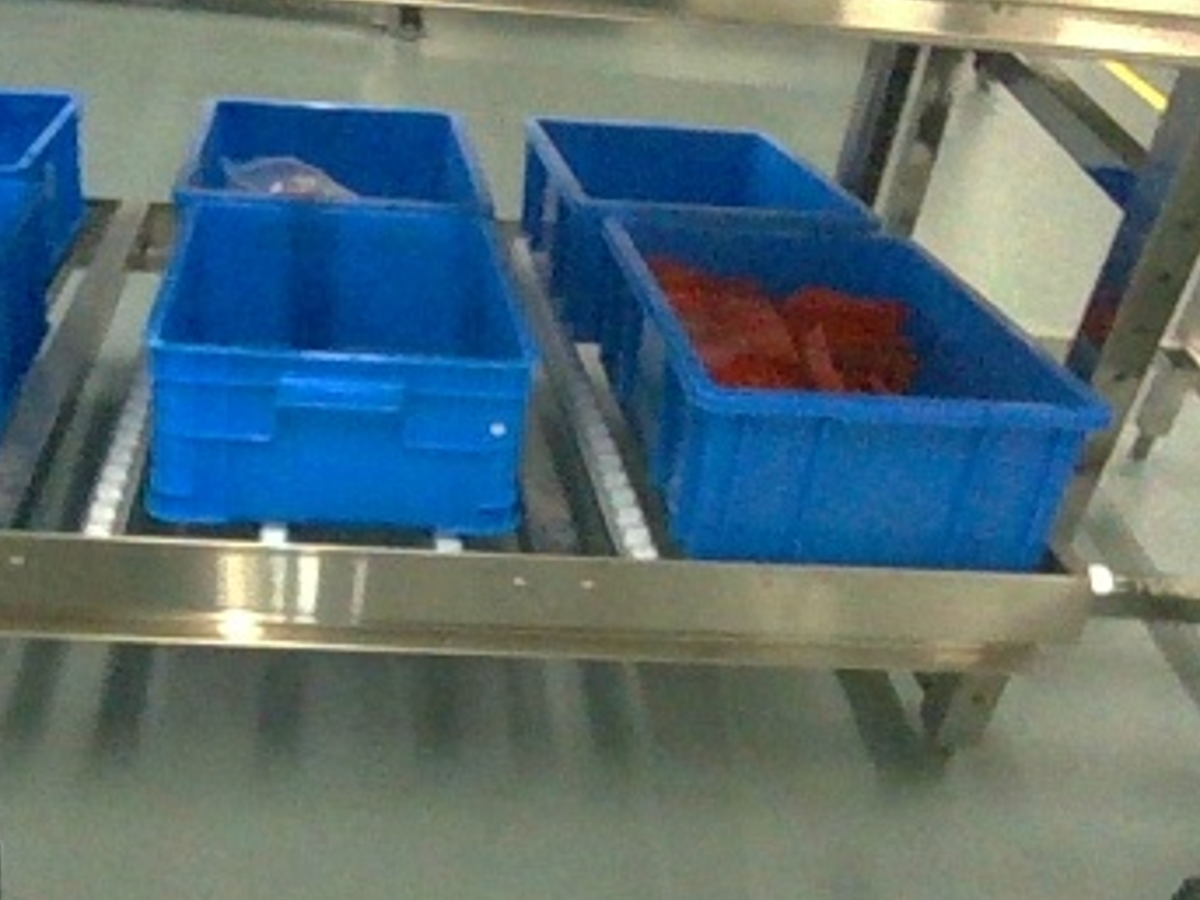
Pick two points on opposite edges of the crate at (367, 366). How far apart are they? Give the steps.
True size: about 30.2 cm
Opposite edges: (151, 359), (532, 373)
Apparent size = sqrt((532 - 151)^2 + (373 - 359)^2) = 381 px
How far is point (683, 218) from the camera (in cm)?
153.1
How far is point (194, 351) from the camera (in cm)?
110.7
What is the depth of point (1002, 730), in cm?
153.5
